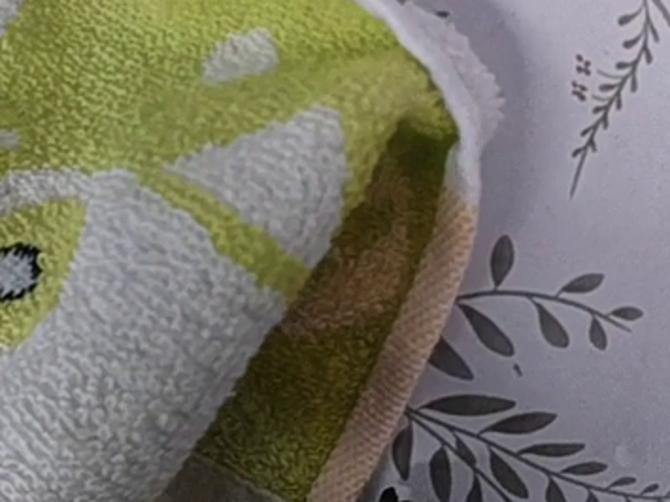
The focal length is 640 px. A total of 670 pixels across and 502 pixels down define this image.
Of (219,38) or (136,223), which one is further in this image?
(219,38)

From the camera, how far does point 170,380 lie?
6.9cm

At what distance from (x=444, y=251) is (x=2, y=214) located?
6.4cm

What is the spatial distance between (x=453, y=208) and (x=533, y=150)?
0.050ft

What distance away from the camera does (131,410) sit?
67 millimetres

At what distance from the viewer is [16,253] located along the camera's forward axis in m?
0.083

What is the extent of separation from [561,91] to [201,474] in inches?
3.20

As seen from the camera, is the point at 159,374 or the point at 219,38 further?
the point at 219,38

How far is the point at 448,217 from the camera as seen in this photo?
89 mm

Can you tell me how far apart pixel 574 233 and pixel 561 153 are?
1.1 cm

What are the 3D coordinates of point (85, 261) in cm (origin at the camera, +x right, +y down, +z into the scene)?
(-3.1, 0.2, 7.5)

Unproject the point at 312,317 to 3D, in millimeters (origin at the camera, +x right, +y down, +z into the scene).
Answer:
(-3, 10, 96)

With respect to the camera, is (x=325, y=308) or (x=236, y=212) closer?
(x=236, y=212)

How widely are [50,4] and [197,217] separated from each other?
0.058 metres

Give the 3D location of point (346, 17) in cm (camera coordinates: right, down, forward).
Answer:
(0.2, -3.3, 8.7)

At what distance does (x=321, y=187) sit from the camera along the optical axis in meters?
0.074

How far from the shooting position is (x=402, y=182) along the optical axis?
9.1 centimetres

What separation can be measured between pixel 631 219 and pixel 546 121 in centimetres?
1.9

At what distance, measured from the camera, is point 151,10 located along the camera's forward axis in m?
0.097

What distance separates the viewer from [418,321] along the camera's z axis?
0.300 ft

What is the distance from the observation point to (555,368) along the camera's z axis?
3.61 inches
